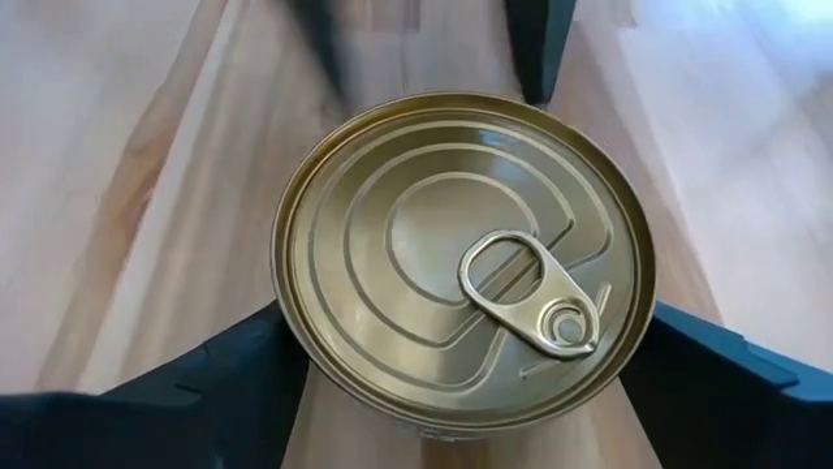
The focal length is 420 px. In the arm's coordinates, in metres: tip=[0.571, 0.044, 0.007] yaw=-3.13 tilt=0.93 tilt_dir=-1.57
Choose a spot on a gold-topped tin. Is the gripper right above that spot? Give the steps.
Gold-topped tin: at (464, 261)
Going straight down, the gripper lands at: (463, 306)
Gap right in the picture ≈ -0.003 m
Gap up in the picture ≈ -0.002 m
Picture right, in the arm's axes = (cos(yaw), sin(yaw)) = (cos(-3.13), sin(-3.13)) = (-1.000, -0.012)
Picture up, in the arm's axes = (-sin(yaw), cos(yaw)) = (0.012, -1.000)
Move = gap right · picture right + gap up · picture up = -0.003 · (-1.000, -0.012) + (-0.002) · (0.012, -1.000) = (0.003, 0.002) m
Goal = tip + move = (0.571, 0.044) + (0.003, 0.002) = (0.574, 0.046) m
Length of the move = √(0.003² + 0.002²) = 0.004 m
Lined up (within 0.02 m)? 0.004 < 0.02, so yes
